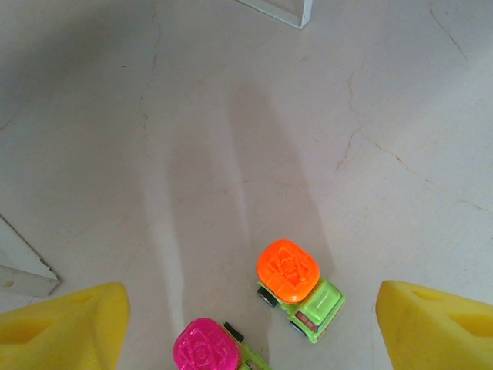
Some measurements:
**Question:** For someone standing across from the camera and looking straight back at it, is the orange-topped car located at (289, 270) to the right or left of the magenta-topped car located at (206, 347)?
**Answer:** left

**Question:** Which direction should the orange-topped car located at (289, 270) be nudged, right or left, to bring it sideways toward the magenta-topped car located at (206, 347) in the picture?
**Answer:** left

